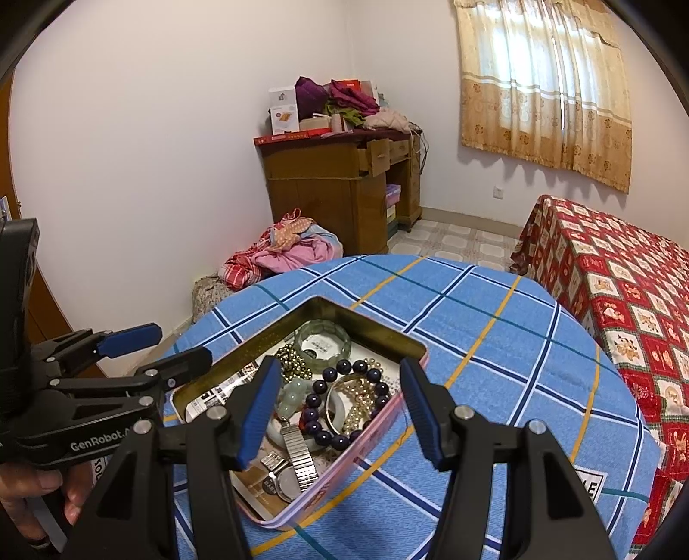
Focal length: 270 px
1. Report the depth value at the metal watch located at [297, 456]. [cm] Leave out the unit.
16.6
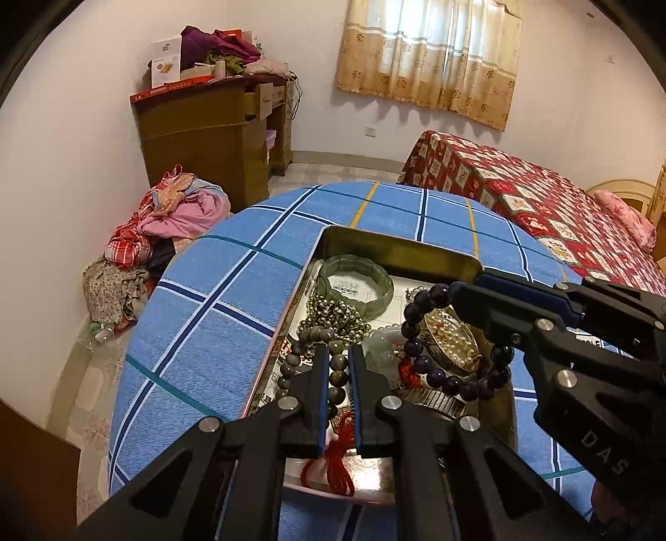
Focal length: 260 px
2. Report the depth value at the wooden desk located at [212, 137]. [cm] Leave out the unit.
87.2
